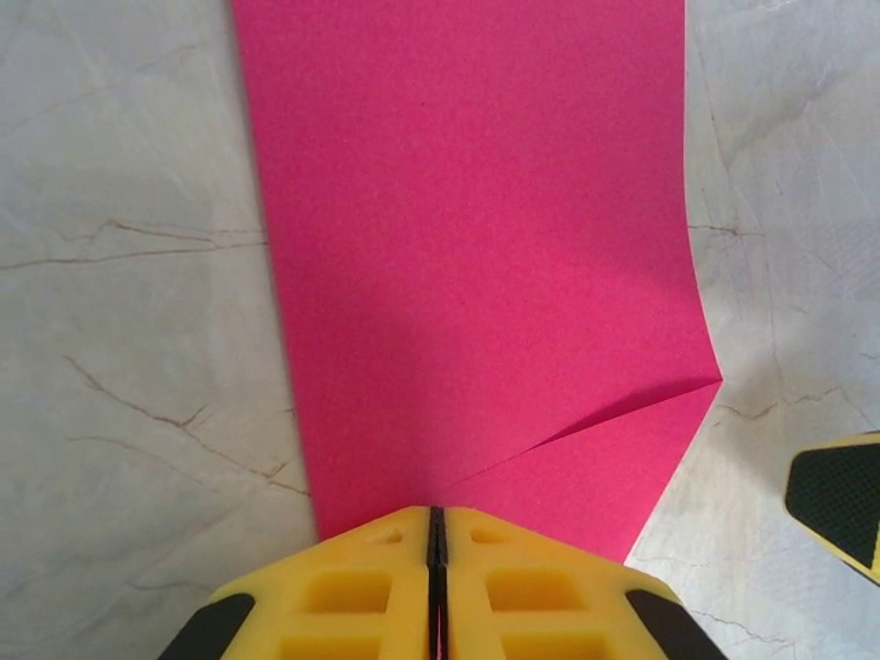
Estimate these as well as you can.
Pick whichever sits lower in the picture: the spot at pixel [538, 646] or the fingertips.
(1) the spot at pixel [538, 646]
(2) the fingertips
1

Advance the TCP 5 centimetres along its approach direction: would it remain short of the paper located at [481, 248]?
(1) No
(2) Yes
1

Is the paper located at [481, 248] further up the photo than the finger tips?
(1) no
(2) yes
2

